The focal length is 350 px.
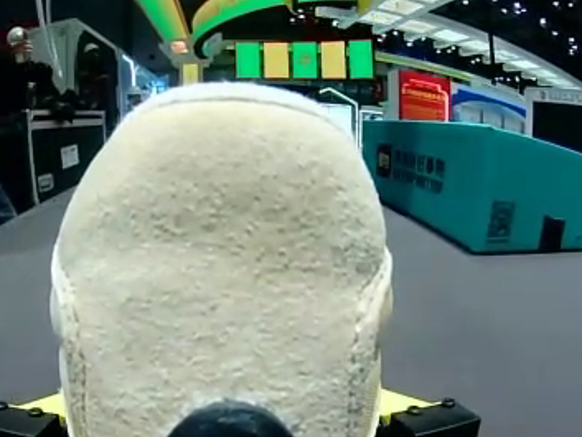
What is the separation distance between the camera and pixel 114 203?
2.41 inches

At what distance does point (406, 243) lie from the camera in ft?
1.256

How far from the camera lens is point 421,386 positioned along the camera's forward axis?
155 mm

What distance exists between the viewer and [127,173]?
0.062m

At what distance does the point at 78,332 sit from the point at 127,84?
216.76 inches

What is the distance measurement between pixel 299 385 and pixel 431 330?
0.178 metres

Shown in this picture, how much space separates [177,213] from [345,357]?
4.2 cm

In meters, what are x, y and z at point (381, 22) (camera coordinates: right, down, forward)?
(1.929, -3.857, 5.975)

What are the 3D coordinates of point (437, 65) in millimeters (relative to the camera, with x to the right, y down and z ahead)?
(3188, -3247, 6432)

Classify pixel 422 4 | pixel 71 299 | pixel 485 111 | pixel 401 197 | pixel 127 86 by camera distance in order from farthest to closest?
1. pixel 485 111
2. pixel 422 4
3. pixel 127 86
4. pixel 401 197
5. pixel 71 299

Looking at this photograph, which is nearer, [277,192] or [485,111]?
[277,192]

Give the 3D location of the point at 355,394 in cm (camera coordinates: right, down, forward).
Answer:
(1.4, 3.4, 6.2)

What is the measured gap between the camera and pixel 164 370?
0.055 metres

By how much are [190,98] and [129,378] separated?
57mm

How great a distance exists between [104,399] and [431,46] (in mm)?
7890

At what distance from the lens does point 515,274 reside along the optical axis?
305mm

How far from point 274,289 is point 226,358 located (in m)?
0.015

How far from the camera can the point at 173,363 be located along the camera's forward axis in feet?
0.184

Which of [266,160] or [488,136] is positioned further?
[488,136]

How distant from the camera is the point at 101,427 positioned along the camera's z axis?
0.052 m

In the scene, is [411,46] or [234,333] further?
[411,46]

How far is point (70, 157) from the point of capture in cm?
193.9

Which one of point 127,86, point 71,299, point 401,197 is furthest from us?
point 127,86
